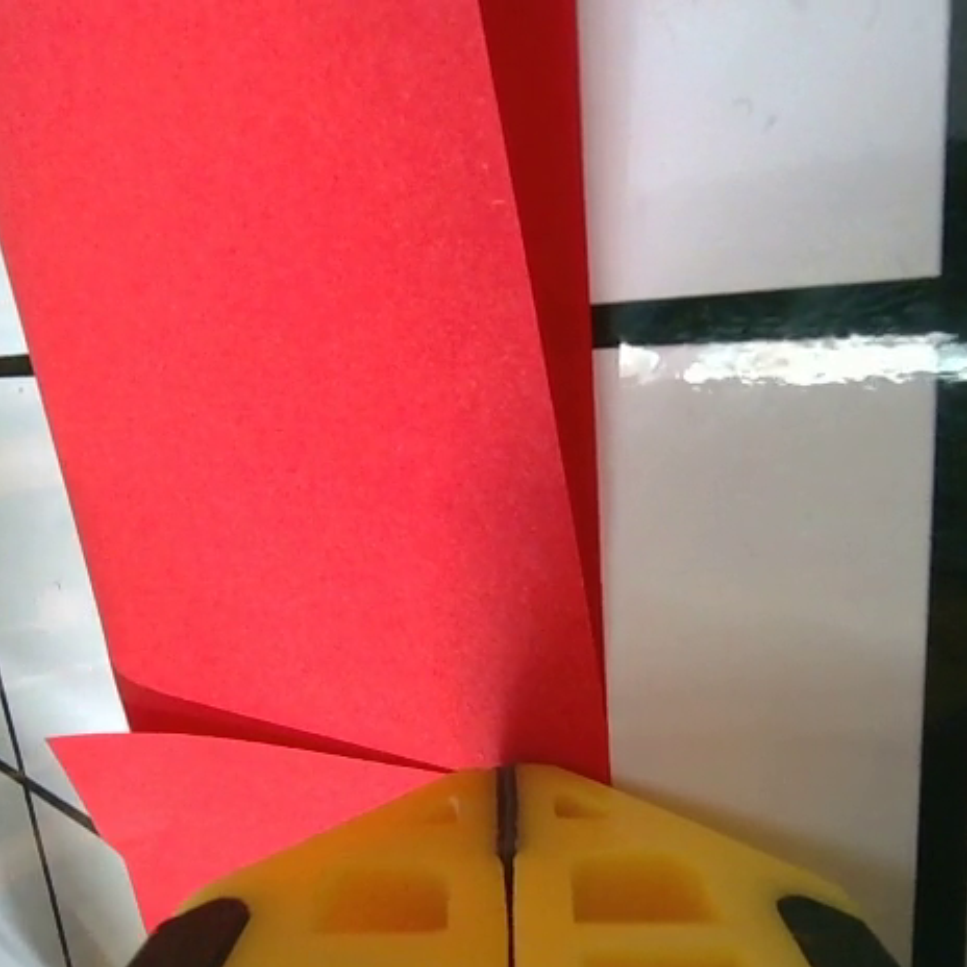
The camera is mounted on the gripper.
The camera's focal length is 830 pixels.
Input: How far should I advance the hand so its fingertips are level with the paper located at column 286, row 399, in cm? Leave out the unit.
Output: 2.6
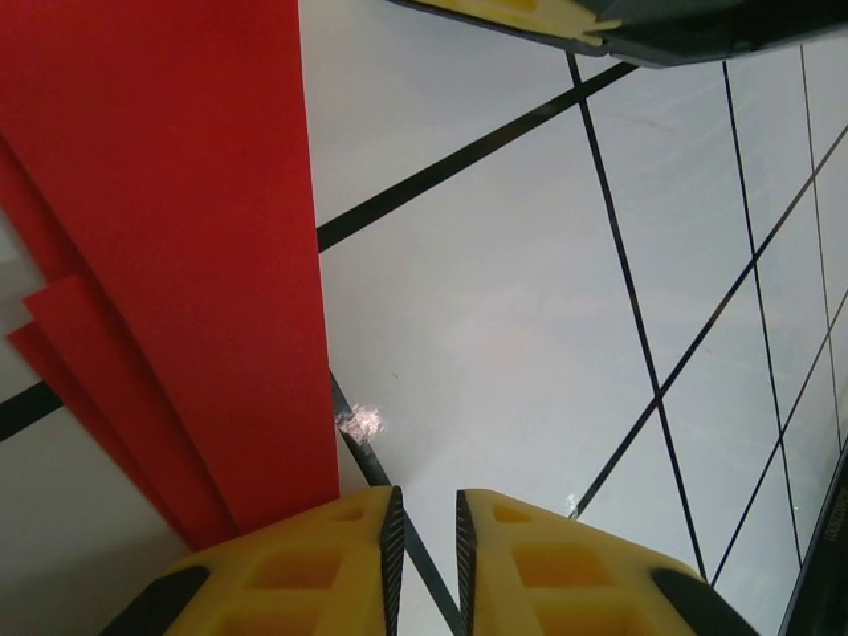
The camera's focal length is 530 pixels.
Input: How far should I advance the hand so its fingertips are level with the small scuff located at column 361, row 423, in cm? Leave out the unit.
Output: 0.9
